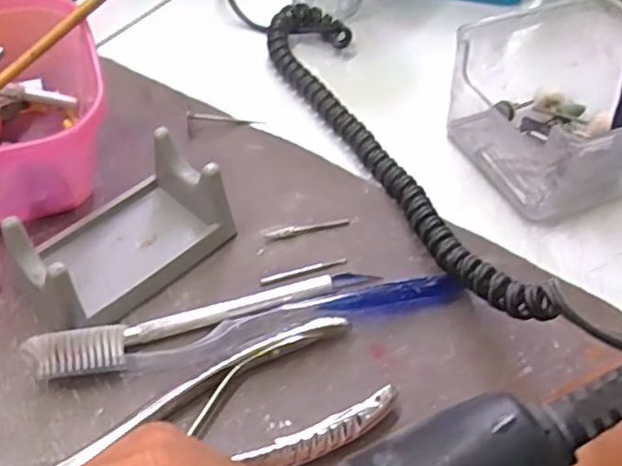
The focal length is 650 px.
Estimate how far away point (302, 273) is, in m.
0.300
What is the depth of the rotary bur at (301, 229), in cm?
31.8
